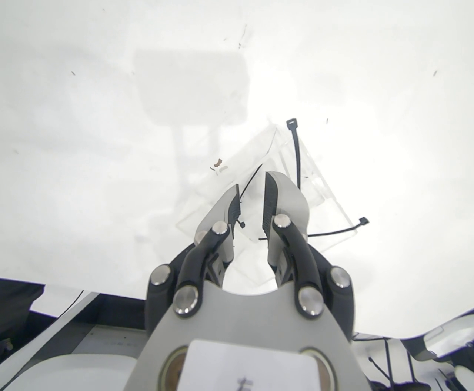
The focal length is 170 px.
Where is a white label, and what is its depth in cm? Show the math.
Location: (241, 366)
Opposite edges: (183, 365), (318, 365)
Span in the image = 318 - 183 = 135 px
Physical span ~ 3.6 cm
Distance from the camera = focal length * physical span / span in the image = 170 * 3.6 / 135 = 4.5 cm
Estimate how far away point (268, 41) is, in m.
0.10
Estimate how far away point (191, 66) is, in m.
0.10
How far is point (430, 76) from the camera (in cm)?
11.4
